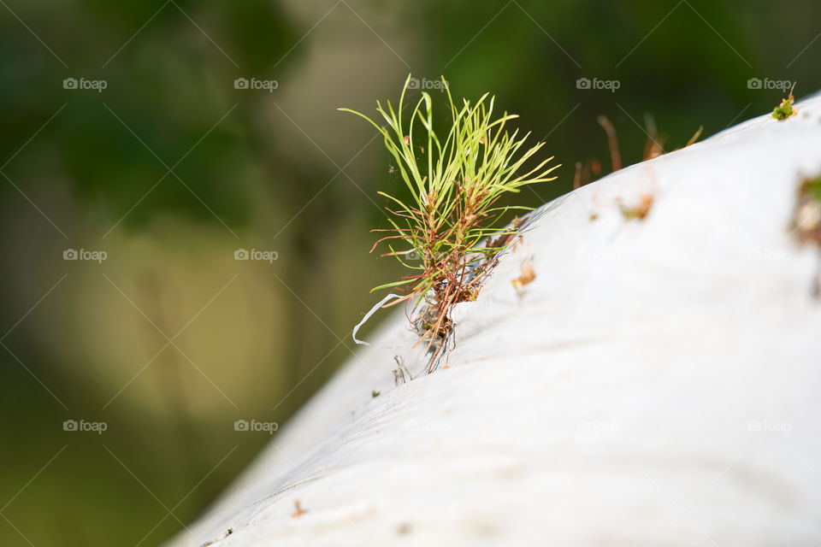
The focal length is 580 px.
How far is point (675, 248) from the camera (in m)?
0.110
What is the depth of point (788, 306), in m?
0.104
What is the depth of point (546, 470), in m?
0.105
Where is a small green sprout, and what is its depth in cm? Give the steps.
Position in the image: (450, 201)
Opposite edges: (429, 347), (463, 101)
Apparent size = √((463 - 429)² + (347 - 101)²) = 248 px
Actual size ≈ 6.5 cm
Depth = focal length × actual size / apparent size = 580 × 6.5 / 248 = 15.2 cm
